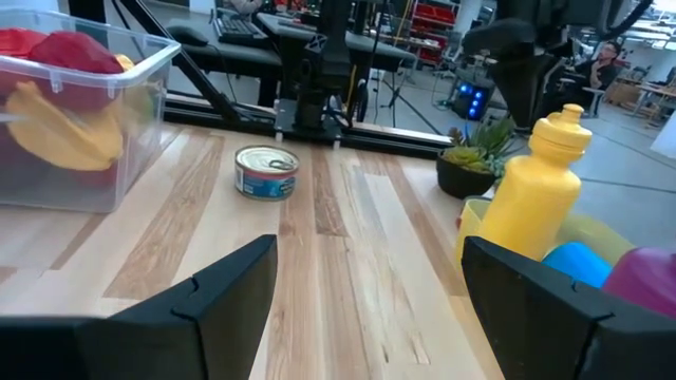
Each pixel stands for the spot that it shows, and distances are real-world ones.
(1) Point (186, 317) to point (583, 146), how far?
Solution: Approximately 356 millimetres.
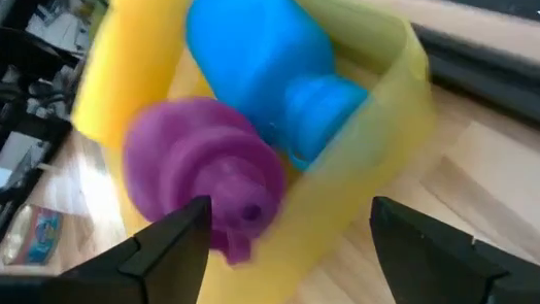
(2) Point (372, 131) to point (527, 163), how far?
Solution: Approximately 70 millimetres.
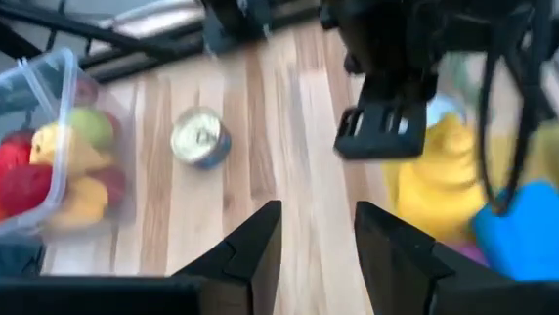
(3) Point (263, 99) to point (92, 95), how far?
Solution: Approximately 262 millimetres.
